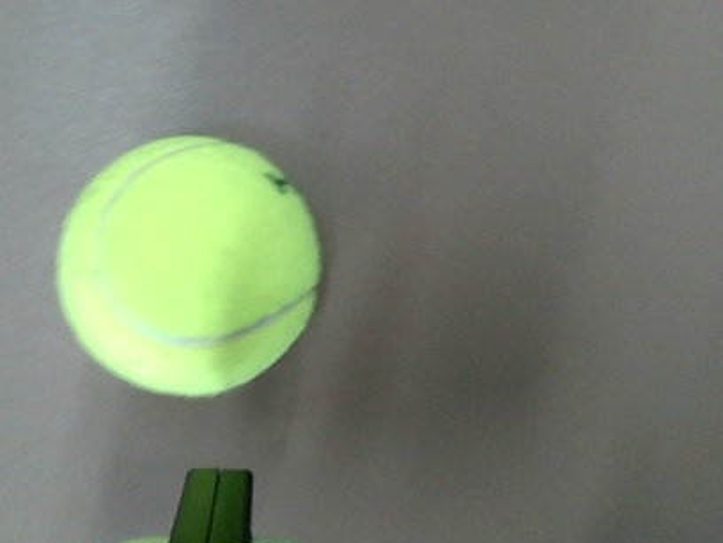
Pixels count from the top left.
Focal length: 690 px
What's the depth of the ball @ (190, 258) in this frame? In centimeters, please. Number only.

15.8

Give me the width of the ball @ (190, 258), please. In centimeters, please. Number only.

6.4

